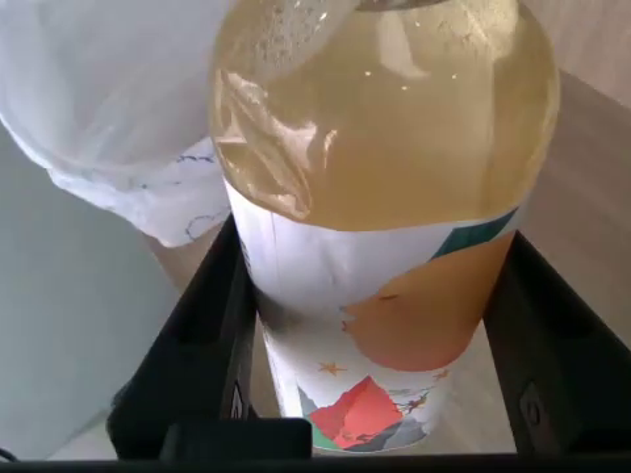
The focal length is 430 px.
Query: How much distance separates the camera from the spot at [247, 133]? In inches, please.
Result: 2.9 inches or so.
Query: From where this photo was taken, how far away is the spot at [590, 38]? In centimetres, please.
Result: 43.1 centimetres, roughly.
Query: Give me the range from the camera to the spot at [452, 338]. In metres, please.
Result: Somewhere near 0.096 metres.
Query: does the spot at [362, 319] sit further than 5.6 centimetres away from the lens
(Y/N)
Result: Y.
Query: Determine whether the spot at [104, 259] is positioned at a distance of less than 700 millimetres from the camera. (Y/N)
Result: N.
